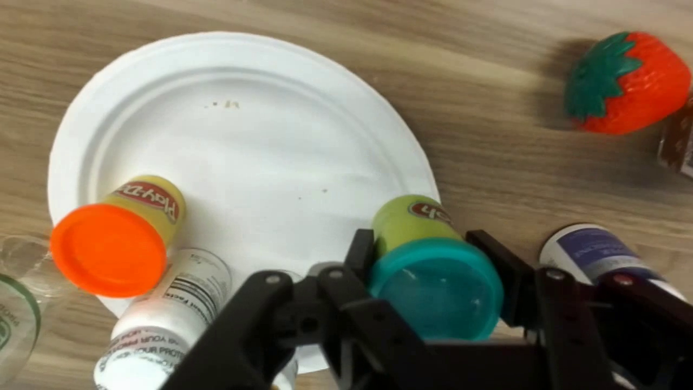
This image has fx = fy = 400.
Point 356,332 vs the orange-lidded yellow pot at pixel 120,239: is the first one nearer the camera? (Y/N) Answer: Y
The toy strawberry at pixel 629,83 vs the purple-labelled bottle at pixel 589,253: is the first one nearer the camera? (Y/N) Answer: Y
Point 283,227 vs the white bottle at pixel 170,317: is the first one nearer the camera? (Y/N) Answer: N
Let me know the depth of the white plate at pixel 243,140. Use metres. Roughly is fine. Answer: 0.22 m
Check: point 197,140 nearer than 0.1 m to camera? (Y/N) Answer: N
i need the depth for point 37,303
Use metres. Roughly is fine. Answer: 0.22 m
